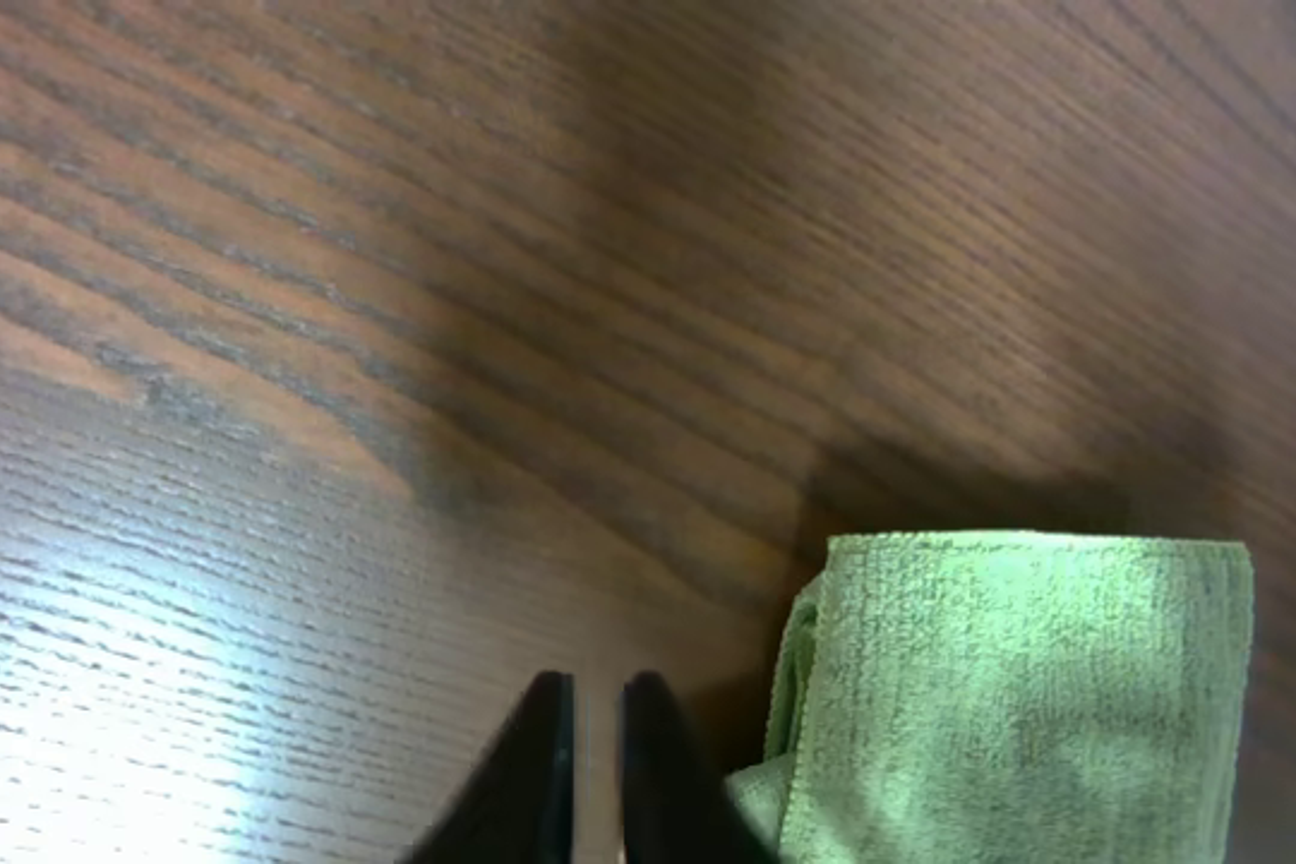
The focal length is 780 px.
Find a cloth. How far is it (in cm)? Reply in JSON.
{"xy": [1004, 721], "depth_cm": 18.6}
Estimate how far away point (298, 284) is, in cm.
17.0
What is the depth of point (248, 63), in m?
0.164
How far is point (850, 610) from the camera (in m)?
0.178
